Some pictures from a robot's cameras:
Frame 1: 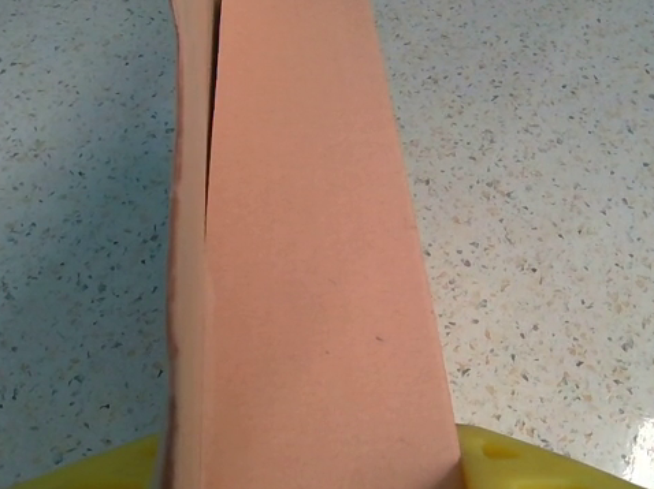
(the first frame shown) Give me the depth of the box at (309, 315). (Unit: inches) 3 in
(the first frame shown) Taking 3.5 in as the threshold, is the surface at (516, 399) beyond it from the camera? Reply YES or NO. YES
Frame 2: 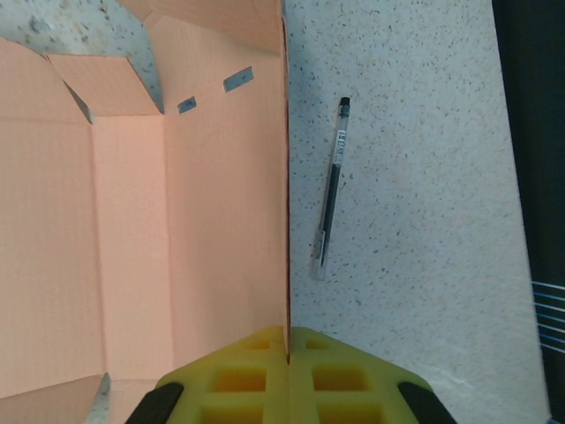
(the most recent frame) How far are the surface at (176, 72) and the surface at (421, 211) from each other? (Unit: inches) 10 in
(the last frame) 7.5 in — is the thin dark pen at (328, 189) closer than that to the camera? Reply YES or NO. NO
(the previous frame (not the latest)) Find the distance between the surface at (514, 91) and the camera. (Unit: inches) 11 in
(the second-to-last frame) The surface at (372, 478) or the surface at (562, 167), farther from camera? The surface at (562, 167)
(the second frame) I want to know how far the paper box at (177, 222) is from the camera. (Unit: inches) 8 in
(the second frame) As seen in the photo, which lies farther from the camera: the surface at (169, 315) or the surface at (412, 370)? The surface at (412, 370)
